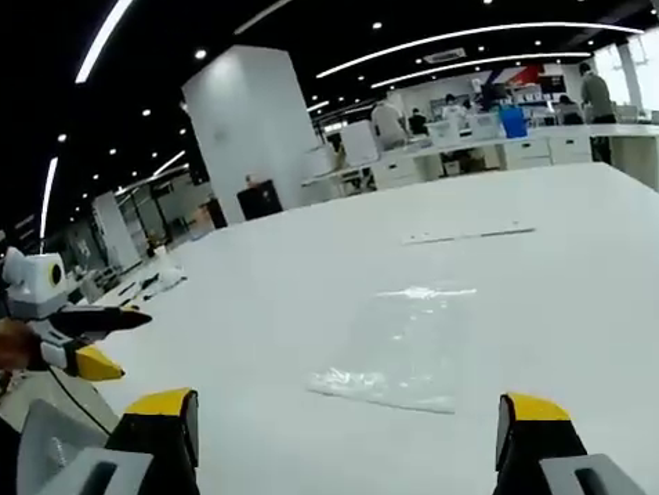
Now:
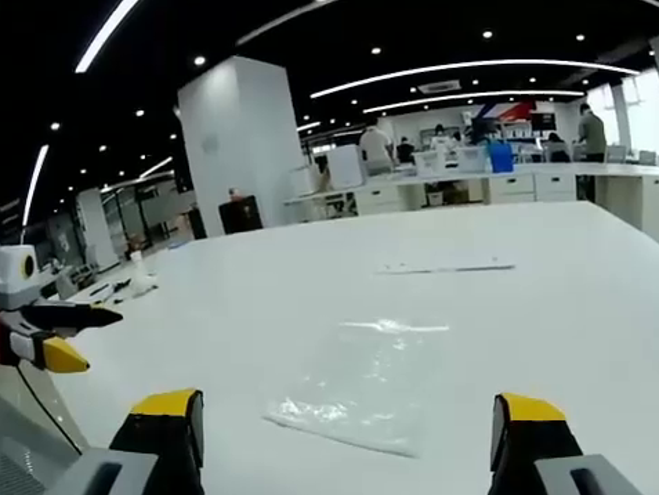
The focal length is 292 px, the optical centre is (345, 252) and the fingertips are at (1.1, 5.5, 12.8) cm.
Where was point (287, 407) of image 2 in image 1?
[330, 376]
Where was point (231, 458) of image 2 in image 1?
[272, 430]
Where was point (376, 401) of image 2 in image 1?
[412, 365]
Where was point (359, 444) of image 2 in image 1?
[398, 405]
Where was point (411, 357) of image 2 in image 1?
[440, 322]
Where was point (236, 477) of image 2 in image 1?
[277, 448]
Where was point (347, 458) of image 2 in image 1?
[386, 420]
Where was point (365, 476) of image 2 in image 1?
[407, 435]
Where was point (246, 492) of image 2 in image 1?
[287, 462]
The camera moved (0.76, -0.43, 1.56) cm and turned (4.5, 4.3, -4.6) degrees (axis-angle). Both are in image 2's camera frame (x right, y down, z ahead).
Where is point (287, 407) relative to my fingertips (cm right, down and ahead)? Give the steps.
Match in image 1: (330, 376)
Lens distortion: too large to triangulate
Estimated depth ≈ 29.1 cm
Right of the camera ≈ -6.5 cm
Down from the camera ≈ 17.4 cm
From the fingertips = (right, down, depth) - fingertips = (-6.5, 17.4, 29.1) - (1.1, 5.5, 12.8) = (-7.6, 11.9, 16.3) cm
Between the fingers? no
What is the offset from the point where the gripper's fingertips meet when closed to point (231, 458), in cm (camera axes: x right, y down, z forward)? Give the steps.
Match in image 1: (272, 430)
Lens distortion: too large to triangulate
Estimated depth ≈ 22.1 cm
Right of the camera ≈ -11.4 cm
Down from the camera ≈ 20.5 cm
From the fingertips = (right, down, depth) - fingertips = (-11.4, 20.5, 22.1) - (1.1, 5.5, 12.8) = (-12.5, 15.0, 9.3) cm
Between the fingers? no
